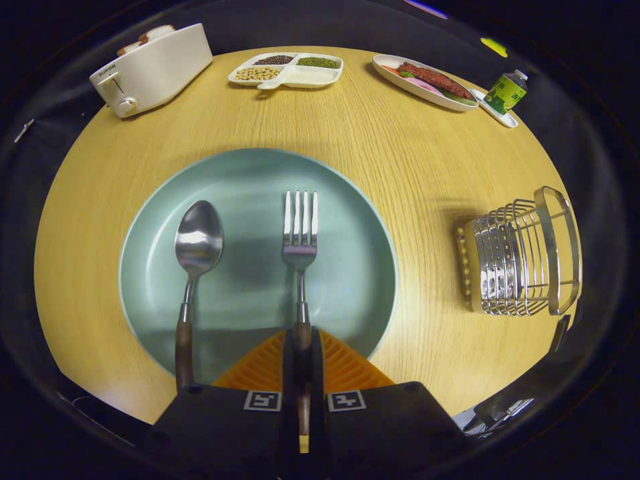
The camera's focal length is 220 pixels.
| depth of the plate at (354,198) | 0.16 metres |
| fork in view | true |
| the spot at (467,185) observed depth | 0.20 metres |
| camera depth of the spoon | 0.15 metres |
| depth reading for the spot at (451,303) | 0.16 metres |
